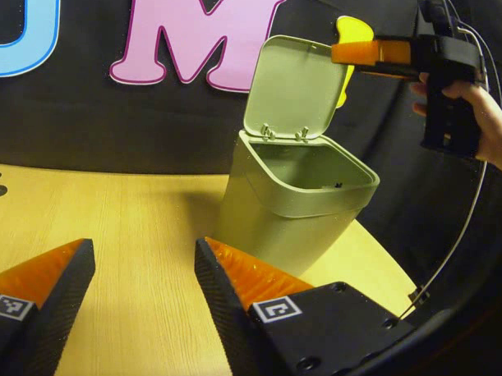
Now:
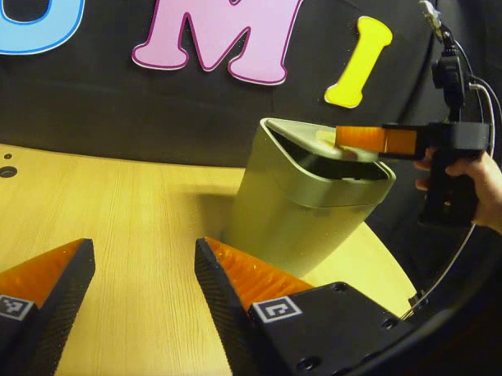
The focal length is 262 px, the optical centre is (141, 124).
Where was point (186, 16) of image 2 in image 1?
[160, 29]
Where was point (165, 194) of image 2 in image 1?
[153, 205]
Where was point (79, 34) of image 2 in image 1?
[56, 53]
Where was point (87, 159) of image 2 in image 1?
[75, 174]
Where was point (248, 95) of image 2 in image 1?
[228, 104]
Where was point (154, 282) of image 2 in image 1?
[145, 292]
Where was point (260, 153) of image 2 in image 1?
[241, 161]
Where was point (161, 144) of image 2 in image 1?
[146, 156]
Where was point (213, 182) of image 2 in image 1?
[199, 192]
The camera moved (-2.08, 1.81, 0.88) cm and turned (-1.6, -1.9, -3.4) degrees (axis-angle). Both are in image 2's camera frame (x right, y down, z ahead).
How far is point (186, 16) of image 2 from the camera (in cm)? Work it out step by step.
Match in image 1: (160, 29)
Lens distortion: too large to triangulate
Estimated depth ≈ 47.2 cm
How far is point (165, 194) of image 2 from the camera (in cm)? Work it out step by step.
Match in image 1: (153, 205)
Lens distortion: too large to triangulate
Estimated depth ≈ 59.2 cm
